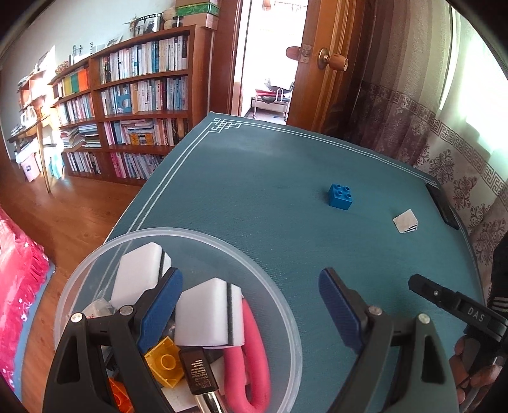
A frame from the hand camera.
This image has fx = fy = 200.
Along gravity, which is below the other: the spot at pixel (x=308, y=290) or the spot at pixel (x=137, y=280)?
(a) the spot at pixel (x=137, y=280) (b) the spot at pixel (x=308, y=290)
b
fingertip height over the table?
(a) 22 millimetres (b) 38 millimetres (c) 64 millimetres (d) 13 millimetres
c
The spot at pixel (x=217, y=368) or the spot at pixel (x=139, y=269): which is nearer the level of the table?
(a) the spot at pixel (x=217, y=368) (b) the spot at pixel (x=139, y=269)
a
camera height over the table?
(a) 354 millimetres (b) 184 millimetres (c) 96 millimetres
b
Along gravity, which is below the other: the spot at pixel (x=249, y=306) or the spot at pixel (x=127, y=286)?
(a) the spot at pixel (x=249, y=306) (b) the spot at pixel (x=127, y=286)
a
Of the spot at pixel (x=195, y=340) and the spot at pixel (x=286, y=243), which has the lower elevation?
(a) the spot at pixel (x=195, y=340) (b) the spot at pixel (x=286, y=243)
b
